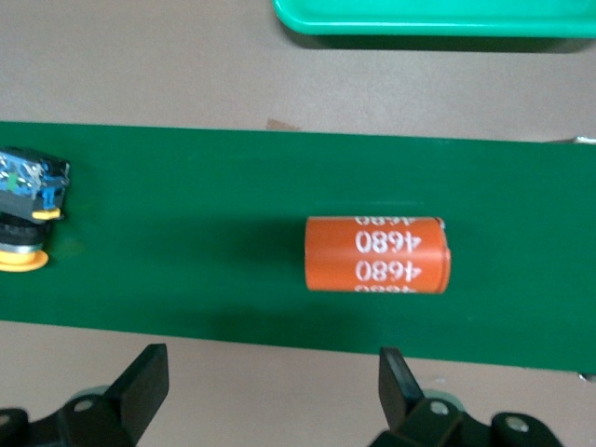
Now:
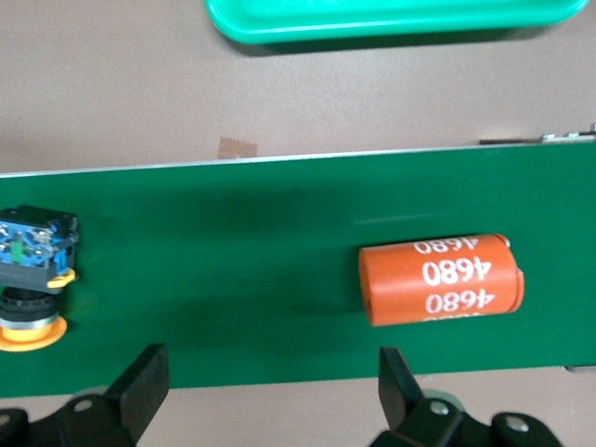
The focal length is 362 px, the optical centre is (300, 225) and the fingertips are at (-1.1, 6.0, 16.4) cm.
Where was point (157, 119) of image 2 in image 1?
[214, 97]
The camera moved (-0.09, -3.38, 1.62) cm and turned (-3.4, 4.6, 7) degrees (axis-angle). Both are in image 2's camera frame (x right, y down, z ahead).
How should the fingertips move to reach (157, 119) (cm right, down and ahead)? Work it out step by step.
In image 1: (214, 97)
Lens distortion: small
With the camera's turn undone = (214, 97) rotated by (3.4, -4.6, -7) degrees = (163, 83)
Parallax in y = 83 − 119 = -36 px
Pixels from centre = 83 − 225 = -142 px
Depth = (focal length × move down − pixels from centre × move ahead) ÷ parallax = (362 × (-3.38) − (-142) × 1.62) ÷ (-36) = (-1223.56 − (-230.04)) ÷ (-36) = -993.52 ÷ (-36) = 27.6 cm
Right of the camera = (x − centre x) × depth ÷ focal length = (157 − 300) × 27.6 ÷ 362 = -10.9 cm
Down from the camera = (y − centre y) × depth ÷ focal length = (119 − 225) × 27.6 ÷ 362 = -8.1 cm
From the fingertips = (right, down, depth) − fingertips = (-10.9, -8.1, 27.6) − (-1.1, 6.0, 16.4) = (-9.8, -14.1, 11.2) cm
Between the fingers? no
